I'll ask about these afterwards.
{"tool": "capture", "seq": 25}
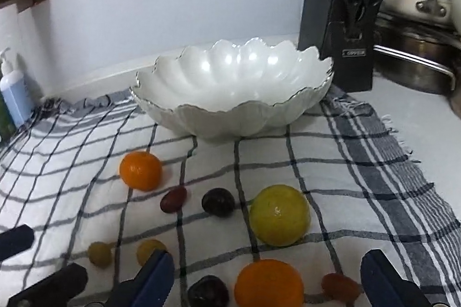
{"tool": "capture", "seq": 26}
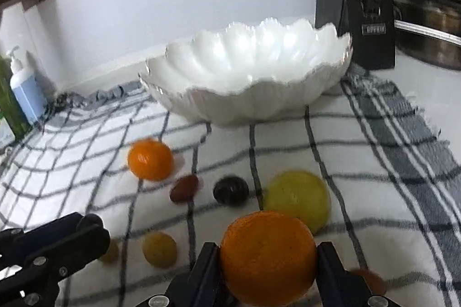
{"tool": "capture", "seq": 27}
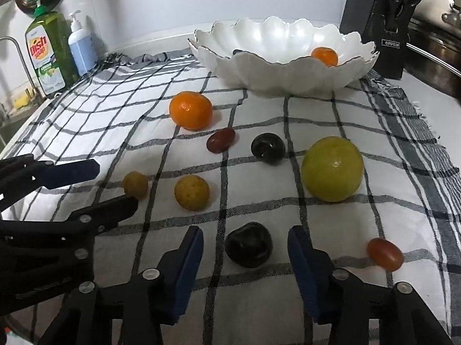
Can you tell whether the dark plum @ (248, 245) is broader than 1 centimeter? Yes
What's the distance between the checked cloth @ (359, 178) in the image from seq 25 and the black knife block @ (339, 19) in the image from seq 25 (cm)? 25.6 centimeters
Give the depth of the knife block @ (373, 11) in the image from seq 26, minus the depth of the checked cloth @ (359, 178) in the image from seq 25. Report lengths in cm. 6.4 centimeters
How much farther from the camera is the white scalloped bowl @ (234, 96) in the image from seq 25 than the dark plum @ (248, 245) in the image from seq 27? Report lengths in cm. 30.3 centimeters
